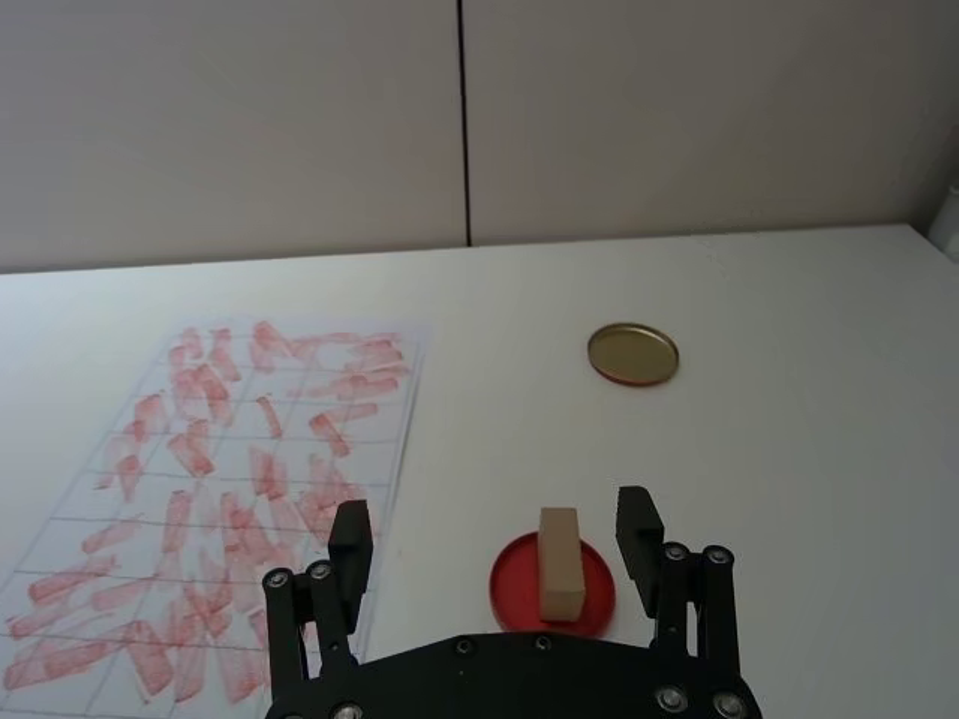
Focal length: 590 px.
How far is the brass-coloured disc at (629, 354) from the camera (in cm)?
43.1
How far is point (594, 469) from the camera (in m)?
0.367
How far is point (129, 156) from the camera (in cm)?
47.2
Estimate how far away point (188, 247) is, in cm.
53.2
